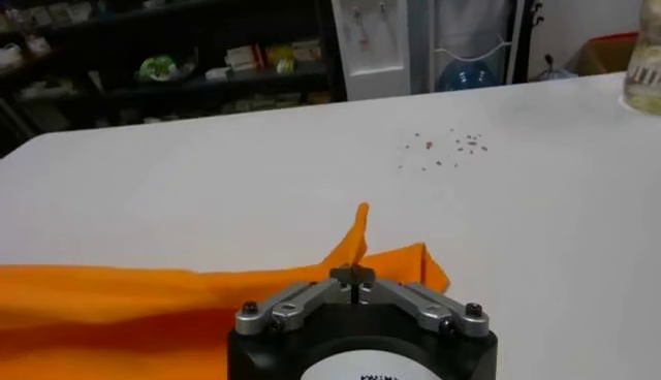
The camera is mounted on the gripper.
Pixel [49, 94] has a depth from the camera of two hundred fourteen centimetres.
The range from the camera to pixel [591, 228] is thirty-one centimetres.
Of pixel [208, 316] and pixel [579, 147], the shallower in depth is pixel [208, 316].
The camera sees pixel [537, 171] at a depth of thirty-eight centimetres.
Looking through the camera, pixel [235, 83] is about one hundred seventy-five centimetres away.
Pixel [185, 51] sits one hundred ninety-seven centimetres from the camera.
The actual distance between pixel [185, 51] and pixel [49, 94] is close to ninety-eight centimetres.
